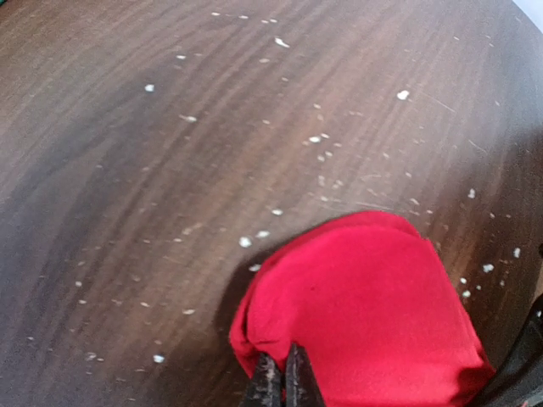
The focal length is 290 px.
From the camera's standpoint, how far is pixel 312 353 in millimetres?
92

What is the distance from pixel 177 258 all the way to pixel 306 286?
4.7 cm

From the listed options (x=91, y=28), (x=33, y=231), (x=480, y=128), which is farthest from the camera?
(x=480, y=128)

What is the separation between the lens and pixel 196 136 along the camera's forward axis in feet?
0.352

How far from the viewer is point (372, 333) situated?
3.80 inches

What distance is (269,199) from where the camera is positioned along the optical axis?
0.353 feet

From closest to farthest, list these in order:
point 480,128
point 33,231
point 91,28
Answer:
point 33,231 < point 91,28 < point 480,128

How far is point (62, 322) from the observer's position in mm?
83

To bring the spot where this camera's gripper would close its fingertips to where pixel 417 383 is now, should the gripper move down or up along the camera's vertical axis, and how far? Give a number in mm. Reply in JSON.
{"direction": "down", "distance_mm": 20}

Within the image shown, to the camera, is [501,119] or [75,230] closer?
[75,230]

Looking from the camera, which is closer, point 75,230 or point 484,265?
point 75,230

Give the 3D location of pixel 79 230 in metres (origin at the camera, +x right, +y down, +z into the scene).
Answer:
(-0.077, 0.007, 0.091)

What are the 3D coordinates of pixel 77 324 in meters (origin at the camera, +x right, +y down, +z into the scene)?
(-0.077, 0.043, 0.084)

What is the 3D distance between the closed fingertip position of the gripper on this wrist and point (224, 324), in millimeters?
24

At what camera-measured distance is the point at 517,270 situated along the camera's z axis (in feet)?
0.419

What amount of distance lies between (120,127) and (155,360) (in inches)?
3.64

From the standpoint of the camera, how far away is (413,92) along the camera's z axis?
0.134 m

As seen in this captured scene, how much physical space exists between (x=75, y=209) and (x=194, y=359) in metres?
0.073

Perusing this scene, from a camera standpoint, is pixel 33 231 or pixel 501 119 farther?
pixel 501 119

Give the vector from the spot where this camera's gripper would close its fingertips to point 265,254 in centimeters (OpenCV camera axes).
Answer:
(-0.6, -3.6, 1.0)

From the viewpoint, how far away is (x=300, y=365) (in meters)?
0.077

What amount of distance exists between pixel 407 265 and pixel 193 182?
0.295 feet

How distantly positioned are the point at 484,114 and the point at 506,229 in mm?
75

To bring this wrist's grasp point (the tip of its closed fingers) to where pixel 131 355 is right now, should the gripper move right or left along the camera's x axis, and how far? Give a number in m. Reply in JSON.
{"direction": "left", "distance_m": 0.056}

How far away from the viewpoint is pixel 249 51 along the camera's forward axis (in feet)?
0.393

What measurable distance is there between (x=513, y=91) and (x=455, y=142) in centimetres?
11.5

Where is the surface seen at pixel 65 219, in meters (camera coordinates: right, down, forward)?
(-0.084, 0.003, 0.091)
